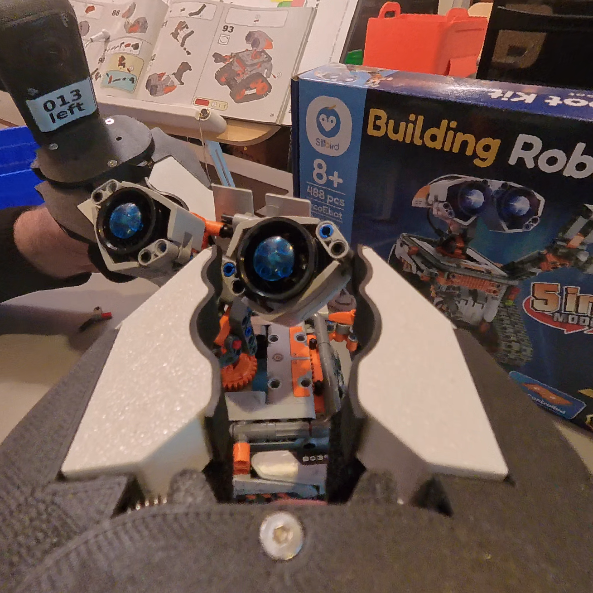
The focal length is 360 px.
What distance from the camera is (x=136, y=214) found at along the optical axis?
15.3 cm

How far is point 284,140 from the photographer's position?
197.8 cm

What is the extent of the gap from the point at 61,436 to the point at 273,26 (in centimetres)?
43.0

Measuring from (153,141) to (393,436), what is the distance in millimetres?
247

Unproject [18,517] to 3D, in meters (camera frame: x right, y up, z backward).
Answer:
(-0.042, -0.033, -0.055)

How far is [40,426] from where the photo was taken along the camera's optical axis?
6.7 centimetres

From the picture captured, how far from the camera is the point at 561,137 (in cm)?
20.2

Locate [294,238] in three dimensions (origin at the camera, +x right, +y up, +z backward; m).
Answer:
(-0.001, 0.022, -0.133)

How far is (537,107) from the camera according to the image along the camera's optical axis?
206 millimetres

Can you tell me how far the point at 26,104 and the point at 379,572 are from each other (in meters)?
0.269

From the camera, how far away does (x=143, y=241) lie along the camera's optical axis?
15.6 cm

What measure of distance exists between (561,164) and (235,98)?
0.974 ft

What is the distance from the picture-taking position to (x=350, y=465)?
17.8cm

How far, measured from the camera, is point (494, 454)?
66 mm

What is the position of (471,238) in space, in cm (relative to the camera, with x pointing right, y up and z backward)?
(12.5, 4.2, -26.4)

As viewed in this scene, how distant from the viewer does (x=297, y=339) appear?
21.6 cm

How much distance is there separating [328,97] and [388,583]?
0.948ft

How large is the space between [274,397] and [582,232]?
207mm
